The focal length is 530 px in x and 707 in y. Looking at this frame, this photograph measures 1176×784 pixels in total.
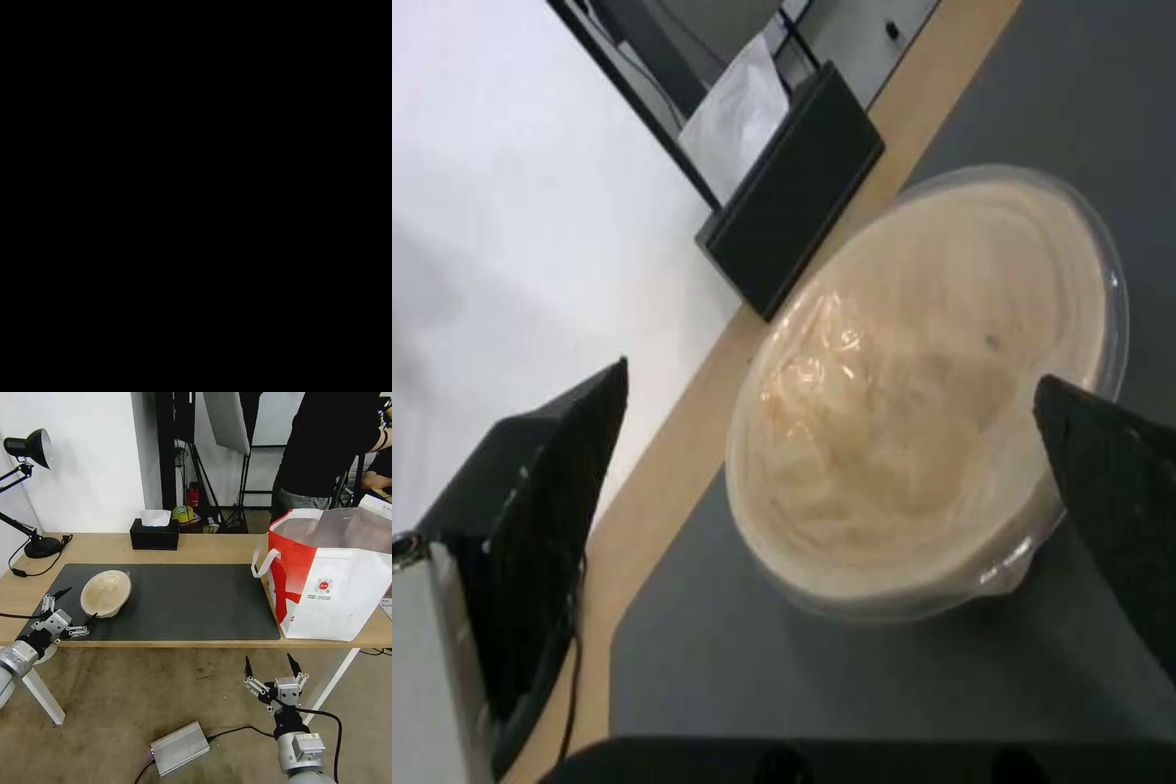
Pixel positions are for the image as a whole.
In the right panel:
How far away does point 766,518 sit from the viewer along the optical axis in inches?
8.60

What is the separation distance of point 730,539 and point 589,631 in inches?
8.73

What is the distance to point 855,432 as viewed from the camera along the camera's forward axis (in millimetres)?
268

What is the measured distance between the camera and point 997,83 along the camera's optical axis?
0.42 metres

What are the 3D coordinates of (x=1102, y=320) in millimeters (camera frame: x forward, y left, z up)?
(133, -81, 14)

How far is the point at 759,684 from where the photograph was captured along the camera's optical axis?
0.28 metres

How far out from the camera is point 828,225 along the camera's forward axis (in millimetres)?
566

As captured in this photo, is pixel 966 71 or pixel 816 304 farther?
pixel 966 71

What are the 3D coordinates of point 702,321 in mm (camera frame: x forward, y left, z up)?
(711, 108, 71)

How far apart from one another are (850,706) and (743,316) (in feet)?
1.60

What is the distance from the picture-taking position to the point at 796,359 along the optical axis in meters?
0.29

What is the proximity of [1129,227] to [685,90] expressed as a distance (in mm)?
674

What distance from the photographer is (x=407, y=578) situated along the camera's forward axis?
66 mm

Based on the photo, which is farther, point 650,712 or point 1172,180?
point 650,712

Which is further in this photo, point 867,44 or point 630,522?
point 867,44

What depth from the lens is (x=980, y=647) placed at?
19.5cm

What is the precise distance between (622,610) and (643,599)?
0.04 metres
